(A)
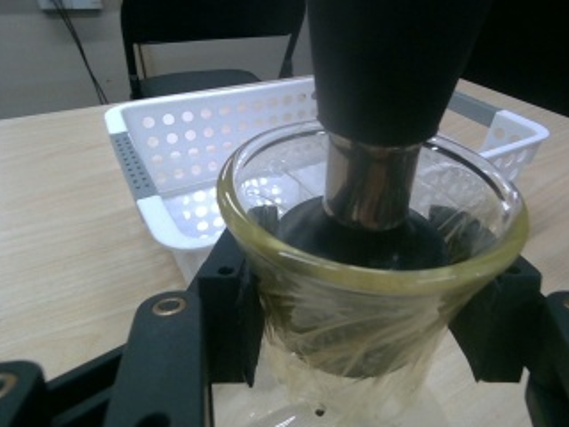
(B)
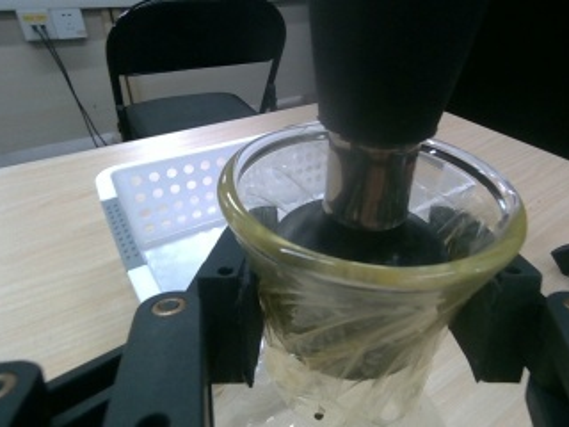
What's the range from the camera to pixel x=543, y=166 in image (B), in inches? 18.1 inches
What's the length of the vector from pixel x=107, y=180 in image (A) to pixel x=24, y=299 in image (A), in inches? 5.2 inches
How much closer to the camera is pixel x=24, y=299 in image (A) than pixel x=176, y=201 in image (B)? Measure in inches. 4.0 inches
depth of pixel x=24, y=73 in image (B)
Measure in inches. 51.0 inches
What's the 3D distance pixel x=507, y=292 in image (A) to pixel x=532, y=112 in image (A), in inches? 20.7 inches
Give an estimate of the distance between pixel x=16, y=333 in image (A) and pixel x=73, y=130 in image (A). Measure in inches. 10.4 inches
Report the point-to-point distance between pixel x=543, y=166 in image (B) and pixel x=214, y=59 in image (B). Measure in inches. 31.4 inches
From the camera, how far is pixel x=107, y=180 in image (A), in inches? 13.4 inches
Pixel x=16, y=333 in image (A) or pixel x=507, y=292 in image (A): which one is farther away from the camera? pixel x=16, y=333 in image (A)
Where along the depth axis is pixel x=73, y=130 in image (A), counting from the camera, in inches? 16.5 inches
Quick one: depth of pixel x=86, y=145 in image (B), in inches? 59.1 inches
